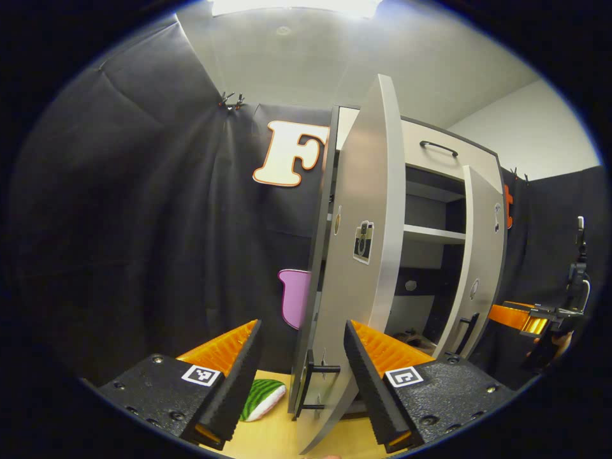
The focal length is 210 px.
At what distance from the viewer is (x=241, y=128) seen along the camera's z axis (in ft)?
2.262

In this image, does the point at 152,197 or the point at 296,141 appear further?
the point at 296,141

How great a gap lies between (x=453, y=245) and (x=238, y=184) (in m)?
0.794

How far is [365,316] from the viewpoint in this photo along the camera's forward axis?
0.396ft

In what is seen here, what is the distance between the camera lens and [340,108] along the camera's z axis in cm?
38.3

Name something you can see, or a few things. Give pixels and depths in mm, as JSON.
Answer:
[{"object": "black handle", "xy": [438, 148], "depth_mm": 377}]

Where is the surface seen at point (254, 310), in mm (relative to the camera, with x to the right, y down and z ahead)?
(-184, 329, 660)

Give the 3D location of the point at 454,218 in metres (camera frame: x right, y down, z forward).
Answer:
(0.519, -0.044, 0.574)

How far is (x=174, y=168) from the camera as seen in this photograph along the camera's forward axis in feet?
1.501

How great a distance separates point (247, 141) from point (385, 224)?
2.380 ft

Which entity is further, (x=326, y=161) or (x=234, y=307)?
(x=234, y=307)

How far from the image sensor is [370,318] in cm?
11.2

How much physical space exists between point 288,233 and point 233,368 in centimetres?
60.0

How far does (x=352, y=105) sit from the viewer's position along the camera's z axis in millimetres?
387

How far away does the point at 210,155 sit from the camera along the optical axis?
0.626m

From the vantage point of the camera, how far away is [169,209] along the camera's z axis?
1.537 feet

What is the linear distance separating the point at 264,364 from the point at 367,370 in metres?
0.868

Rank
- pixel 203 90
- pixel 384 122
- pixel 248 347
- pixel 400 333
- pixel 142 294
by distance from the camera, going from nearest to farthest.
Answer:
1. pixel 248 347
2. pixel 384 122
3. pixel 142 294
4. pixel 203 90
5. pixel 400 333
